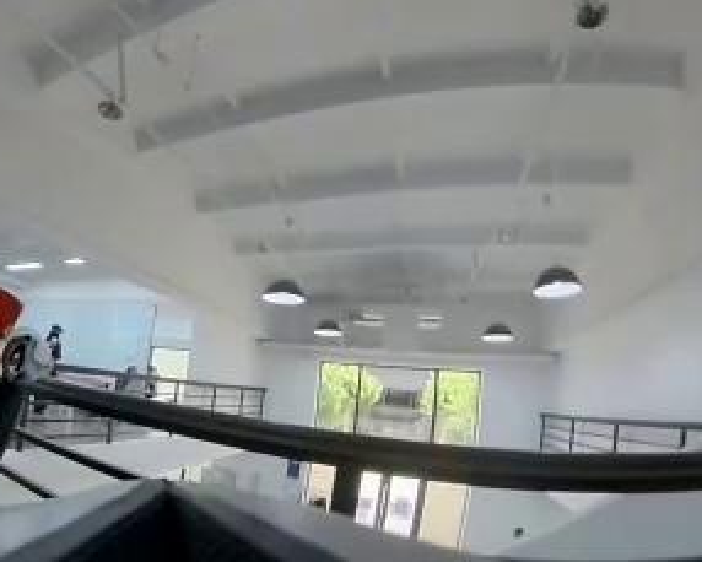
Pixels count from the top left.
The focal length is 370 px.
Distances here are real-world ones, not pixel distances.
[request] I'd like to know the distance between the spot at pixel column 229, row 435 and the spot at pixel column 482, row 401.
[reply] approx 6.37 m
[request] What's the z-distance of the spot at pixel column 298, row 334 from the camera?
[reply] Looks like 6.49 m.
[request] Which sits further from the lens, the spot at pixel column 482, row 401 or the spot at pixel column 389, row 207?
[reply] The spot at pixel column 482, row 401 is farther.
[request] Depth estimate for the spot at pixel column 479, row 177, please.
[reply] Around 4.60 m.
[request] Distance of the spot at pixel column 298, row 334 relative to the spot at pixel column 479, row 177?
[reply] About 3.73 m apart.
